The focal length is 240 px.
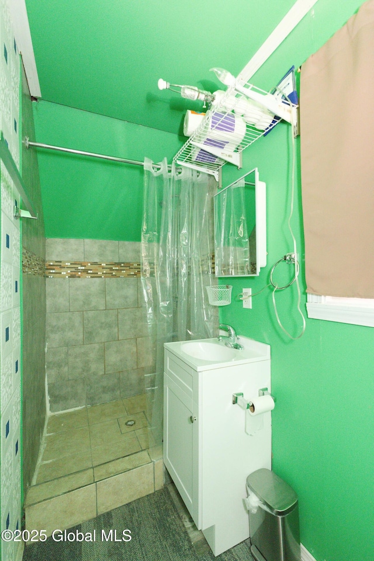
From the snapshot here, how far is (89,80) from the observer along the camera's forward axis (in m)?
1.50

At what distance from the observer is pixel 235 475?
1316 millimetres

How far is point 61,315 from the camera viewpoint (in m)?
2.53

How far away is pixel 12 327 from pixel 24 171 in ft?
2.90

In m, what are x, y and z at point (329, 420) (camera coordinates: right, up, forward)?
(0.64, -0.63, 1.08)

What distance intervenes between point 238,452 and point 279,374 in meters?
0.48

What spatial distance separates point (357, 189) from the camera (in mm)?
915

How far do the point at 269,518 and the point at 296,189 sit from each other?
1611 millimetres

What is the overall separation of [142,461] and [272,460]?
2.93 feet

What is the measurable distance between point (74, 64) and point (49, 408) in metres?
2.87

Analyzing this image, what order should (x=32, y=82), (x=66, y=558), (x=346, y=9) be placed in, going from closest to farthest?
(x=346, y=9) < (x=66, y=558) < (x=32, y=82)

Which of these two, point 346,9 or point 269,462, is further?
point 269,462

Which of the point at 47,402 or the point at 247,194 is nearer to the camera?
the point at 247,194

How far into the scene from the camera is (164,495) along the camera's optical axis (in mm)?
1657

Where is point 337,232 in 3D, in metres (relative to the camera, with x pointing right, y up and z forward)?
(0.62, 0.20, 0.99)

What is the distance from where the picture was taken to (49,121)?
1.74 m

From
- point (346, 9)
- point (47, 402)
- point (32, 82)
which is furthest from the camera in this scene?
point (47, 402)

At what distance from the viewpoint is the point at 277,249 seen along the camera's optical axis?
1387 mm

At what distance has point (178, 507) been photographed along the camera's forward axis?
156 centimetres

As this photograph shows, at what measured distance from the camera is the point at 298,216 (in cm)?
125

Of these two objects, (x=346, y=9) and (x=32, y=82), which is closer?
(x=346, y=9)

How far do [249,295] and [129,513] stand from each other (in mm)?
1586

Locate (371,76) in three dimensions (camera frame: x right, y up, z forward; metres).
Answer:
(0.65, 0.72, 0.85)
